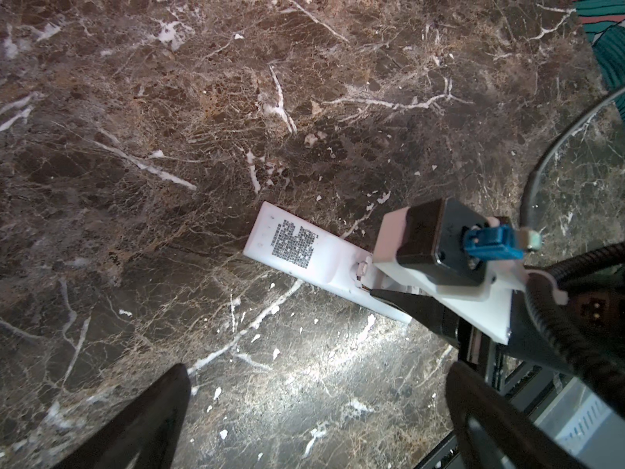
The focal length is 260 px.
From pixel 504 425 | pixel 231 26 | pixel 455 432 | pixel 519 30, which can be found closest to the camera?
pixel 504 425

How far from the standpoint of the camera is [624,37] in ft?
1.592

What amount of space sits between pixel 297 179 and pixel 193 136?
4.07 inches

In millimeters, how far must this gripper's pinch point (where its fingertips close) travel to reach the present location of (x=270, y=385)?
167

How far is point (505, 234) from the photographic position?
104 millimetres

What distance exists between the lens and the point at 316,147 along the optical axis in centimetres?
27.9

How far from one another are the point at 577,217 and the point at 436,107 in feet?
0.945

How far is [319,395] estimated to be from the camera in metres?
0.251

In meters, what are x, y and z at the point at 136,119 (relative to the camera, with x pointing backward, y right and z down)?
(-0.229, -0.154, -0.095)

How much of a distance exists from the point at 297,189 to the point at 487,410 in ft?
0.729

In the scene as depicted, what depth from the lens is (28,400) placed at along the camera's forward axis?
7.45 inches

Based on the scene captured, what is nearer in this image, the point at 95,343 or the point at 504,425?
the point at 504,425

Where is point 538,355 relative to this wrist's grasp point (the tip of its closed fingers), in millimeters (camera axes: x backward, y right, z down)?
(-55, 129, 17)

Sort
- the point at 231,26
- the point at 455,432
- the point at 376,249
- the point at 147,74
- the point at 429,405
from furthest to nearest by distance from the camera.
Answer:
1. the point at 429,405
2. the point at 231,26
3. the point at 147,74
4. the point at 376,249
5. the point at 455,432

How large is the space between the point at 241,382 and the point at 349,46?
35.4 cm

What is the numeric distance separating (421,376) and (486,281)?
0.210m

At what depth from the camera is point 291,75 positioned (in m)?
0.280

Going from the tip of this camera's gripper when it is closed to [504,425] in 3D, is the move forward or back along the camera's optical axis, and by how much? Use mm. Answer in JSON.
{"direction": "back", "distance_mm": 28}

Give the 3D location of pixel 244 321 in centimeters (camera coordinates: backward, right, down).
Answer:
(-23.8, -6.1, 7.2)

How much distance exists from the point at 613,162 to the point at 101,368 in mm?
763

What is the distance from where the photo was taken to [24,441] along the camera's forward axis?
0.186 meters

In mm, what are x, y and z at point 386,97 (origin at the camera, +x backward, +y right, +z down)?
(-316, 90, -157)

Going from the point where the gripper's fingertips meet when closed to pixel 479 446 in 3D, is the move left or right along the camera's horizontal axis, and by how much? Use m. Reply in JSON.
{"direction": "right", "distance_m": 0.050}

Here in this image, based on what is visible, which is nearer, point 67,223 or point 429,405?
point 67,223

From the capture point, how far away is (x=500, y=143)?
369 millimetres

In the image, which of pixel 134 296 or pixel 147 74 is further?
pixel 147 74

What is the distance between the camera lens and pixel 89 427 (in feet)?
0.648
